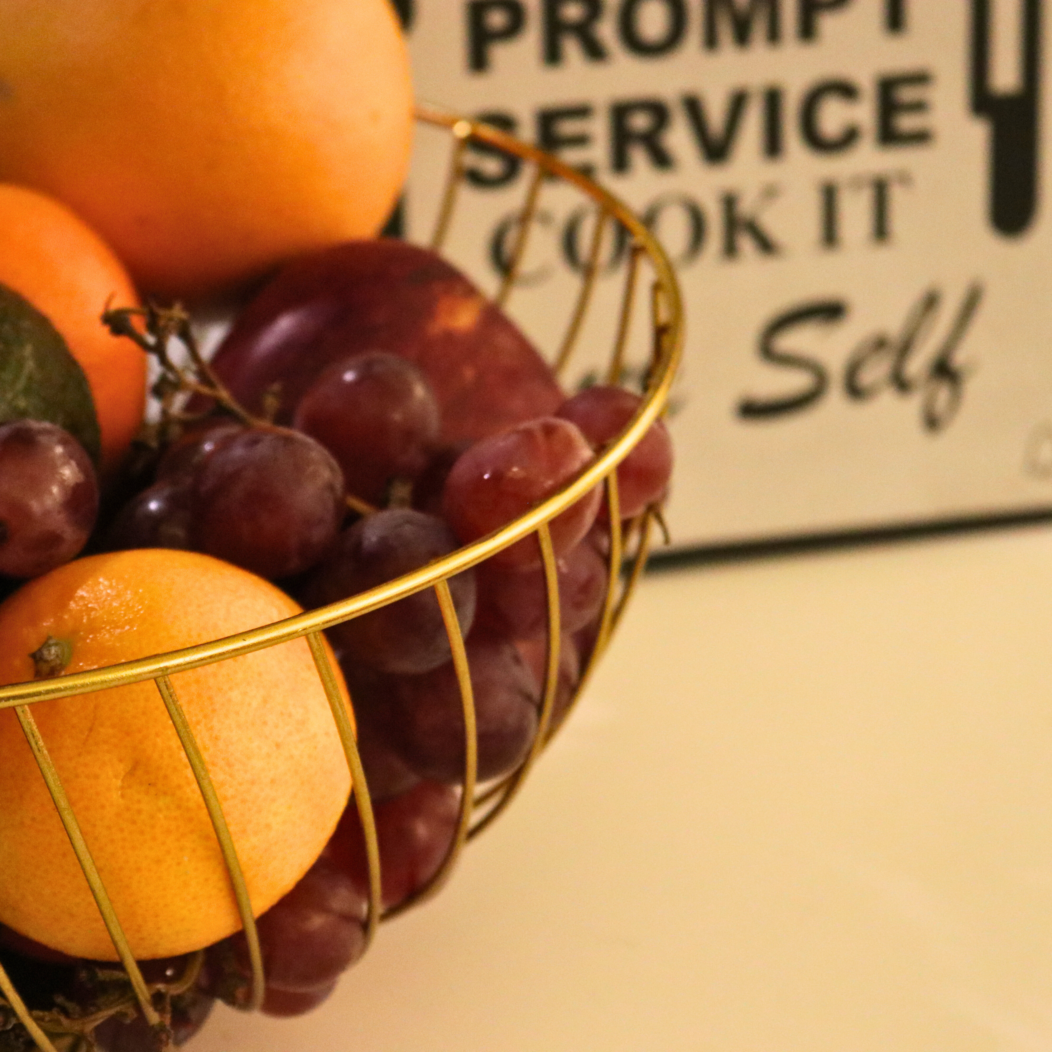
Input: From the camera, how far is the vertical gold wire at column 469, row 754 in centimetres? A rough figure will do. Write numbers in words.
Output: thirty-three centimetres
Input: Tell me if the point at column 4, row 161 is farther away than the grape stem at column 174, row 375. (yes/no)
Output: yes
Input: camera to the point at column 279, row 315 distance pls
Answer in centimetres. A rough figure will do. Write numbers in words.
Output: forty-one centimetres
